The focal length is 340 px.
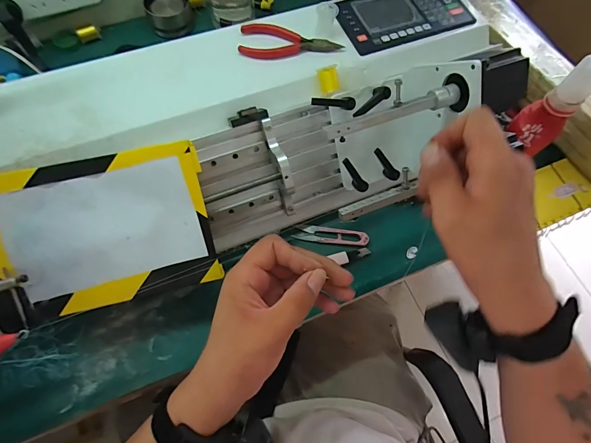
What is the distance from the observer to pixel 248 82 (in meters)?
0.404

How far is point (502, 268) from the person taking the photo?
0.773 ft

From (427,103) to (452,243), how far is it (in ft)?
0.494

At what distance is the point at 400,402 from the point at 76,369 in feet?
1.516

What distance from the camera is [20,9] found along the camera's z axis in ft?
1.695

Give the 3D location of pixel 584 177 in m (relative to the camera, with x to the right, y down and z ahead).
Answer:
(0.437, -0.066, 0.511)

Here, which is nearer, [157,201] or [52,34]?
[157,201]

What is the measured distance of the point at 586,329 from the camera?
1.238 m

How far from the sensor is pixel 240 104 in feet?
1.279

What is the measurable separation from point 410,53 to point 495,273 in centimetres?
30.3

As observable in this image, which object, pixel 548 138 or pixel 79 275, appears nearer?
pixel 79 275

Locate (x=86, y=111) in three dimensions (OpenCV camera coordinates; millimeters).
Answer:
(-224, -118, 363)

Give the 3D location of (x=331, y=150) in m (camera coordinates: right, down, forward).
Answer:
(0.044, -0.087, 0.415)

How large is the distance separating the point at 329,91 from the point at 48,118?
303 millimetres

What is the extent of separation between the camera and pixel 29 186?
31.5cm

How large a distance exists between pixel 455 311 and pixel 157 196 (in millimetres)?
299

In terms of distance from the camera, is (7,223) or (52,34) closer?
(7,223)

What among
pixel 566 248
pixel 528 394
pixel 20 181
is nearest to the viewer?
pixel 528 394

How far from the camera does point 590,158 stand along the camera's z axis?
498 mm

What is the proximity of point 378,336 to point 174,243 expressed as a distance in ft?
1.283

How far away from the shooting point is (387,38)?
423mm

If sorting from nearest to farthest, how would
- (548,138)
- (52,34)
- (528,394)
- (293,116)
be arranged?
(528,394) → (293,116) → (548,138) → (52,34)

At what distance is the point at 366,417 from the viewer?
0.488 meters
